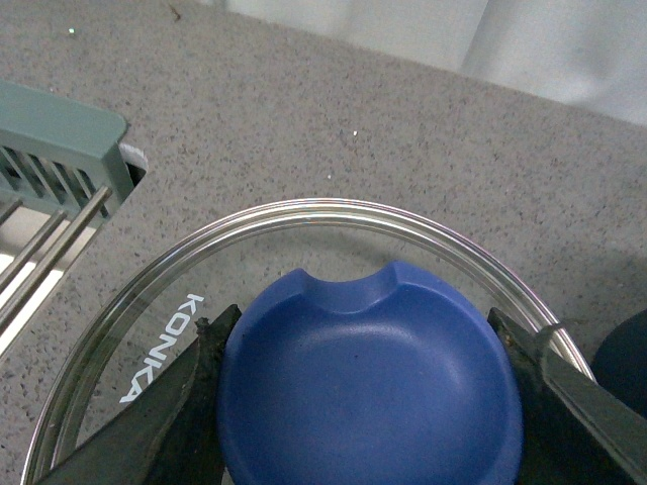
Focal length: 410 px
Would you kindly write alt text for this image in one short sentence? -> A robot gripper holds the blue knob of a clear KONKA lid over a speckled grey counter.
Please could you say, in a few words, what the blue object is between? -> The dark gripper fingers
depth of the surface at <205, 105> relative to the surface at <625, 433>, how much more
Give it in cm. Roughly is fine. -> 20
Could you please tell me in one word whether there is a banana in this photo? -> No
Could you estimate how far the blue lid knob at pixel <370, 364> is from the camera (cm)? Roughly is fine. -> 9
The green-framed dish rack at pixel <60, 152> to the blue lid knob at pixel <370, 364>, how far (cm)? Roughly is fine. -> 23
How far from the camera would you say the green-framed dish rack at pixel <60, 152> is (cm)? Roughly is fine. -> 23
